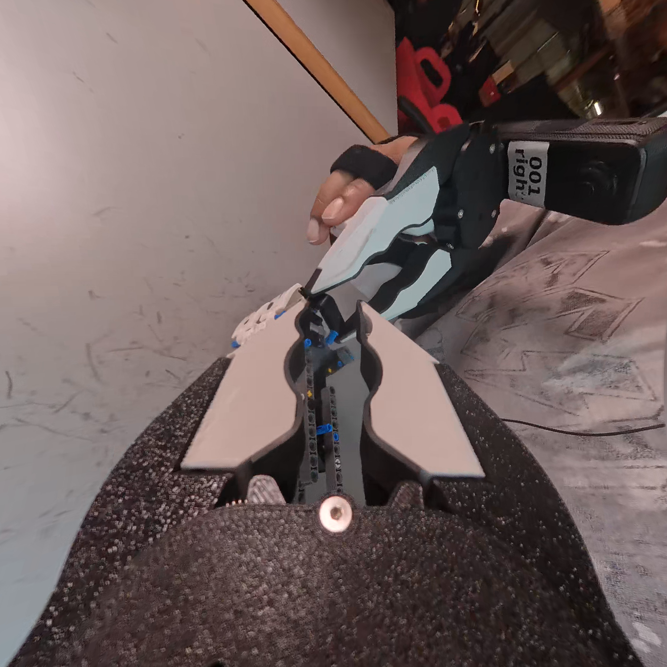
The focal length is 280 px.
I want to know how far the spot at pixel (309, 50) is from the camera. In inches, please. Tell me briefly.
18.5 inches, roughly.

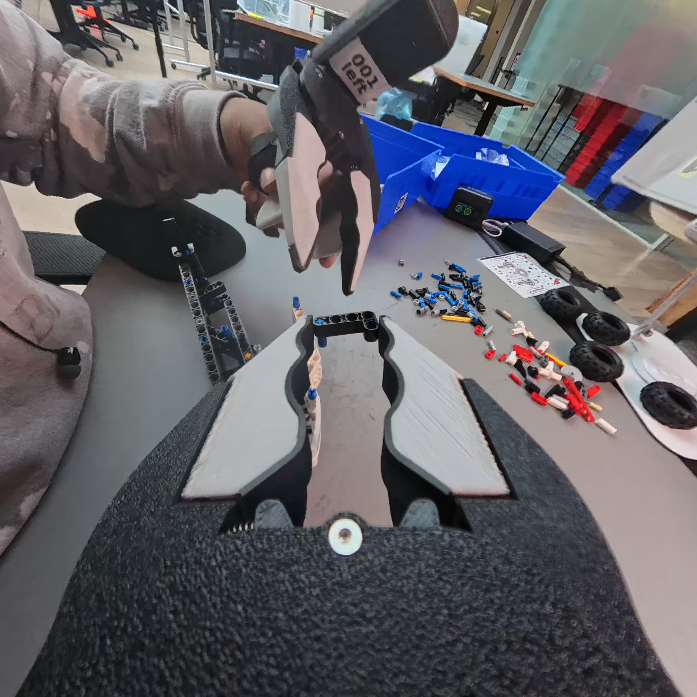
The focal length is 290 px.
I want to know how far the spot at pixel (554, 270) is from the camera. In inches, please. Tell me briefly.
21.4 inches, roughly.

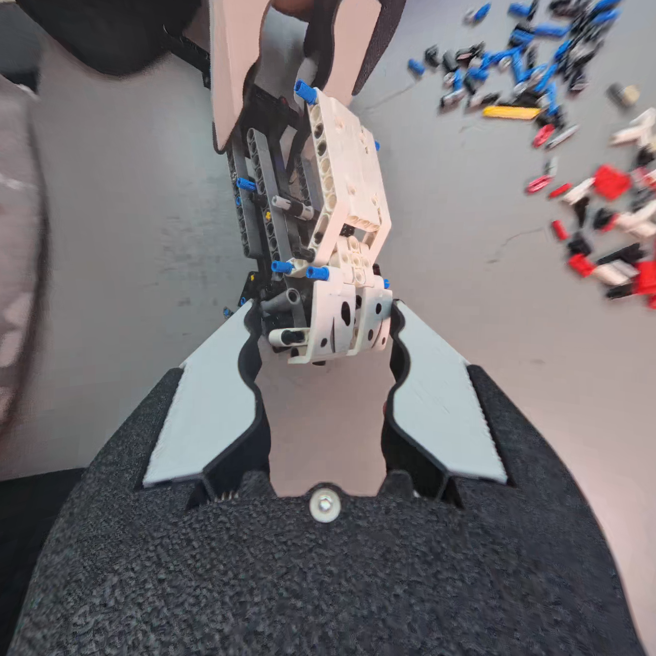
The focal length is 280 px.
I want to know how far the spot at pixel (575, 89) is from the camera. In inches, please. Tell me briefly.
8.3 inches, roughly.

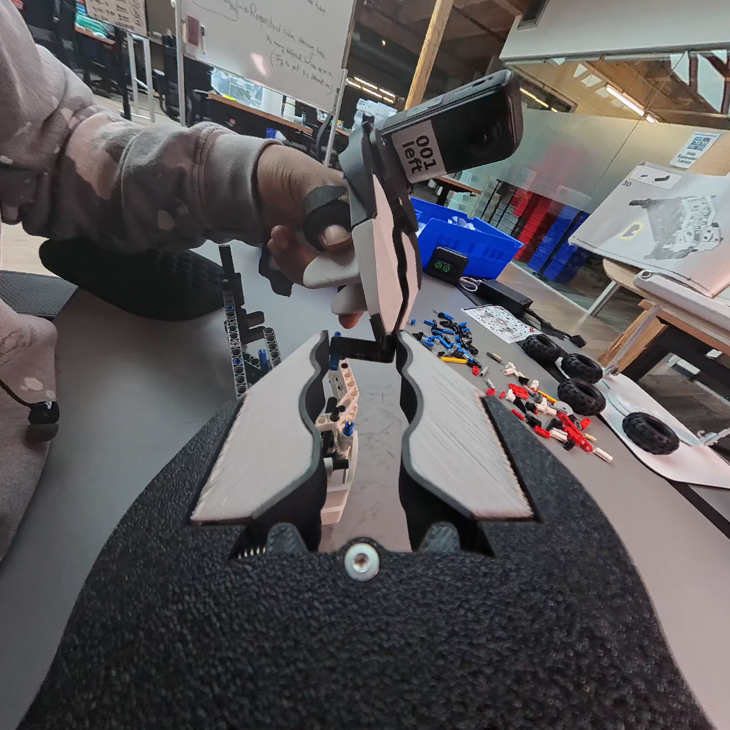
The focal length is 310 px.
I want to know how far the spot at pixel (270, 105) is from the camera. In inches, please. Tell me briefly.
91.8 inches, roughly.

